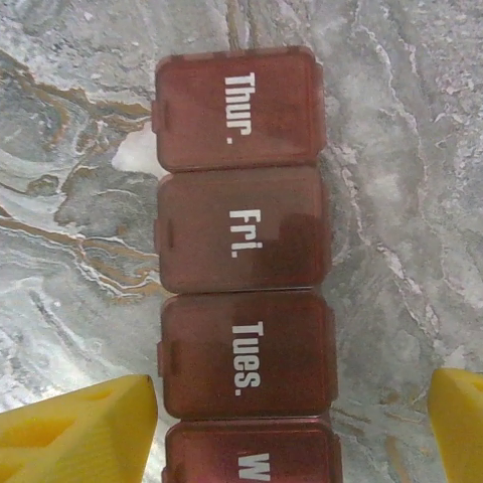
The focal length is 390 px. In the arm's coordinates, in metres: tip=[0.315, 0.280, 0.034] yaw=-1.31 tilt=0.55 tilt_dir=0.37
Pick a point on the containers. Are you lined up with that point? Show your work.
Containers: pixel (242, 272)
Going straight down, the gripper lands at: (292, 390)
Gap right in the picture ~ -0.011 m
Gap up in the picture ~ 0.029 m
Picture right, in the arm's axes = (cos(yaw), sin(yaw)) = (cos(-1.31), sin(-1.31)) = (0.258, -0.966)
Picture up, in the arm's axes = (-sin(yaw), cos(yaw)) = (0.966, 0.258)
Move = gap right * picture right + gap up * picture up = -0.011 * (0.258, -0.966) + 0.029 * (0.966, 0.258) = (0.025, 0.018) m
New position = tip + move = (0.315, 0.280) + (0.025, 0.018) = (0.340, 0.298) m
Length of the move = sqrt(0.025**2 + 0.018**2) = 0.031 m
Lined up (within 0.02 m)? 0.031 >= 0.02, so no
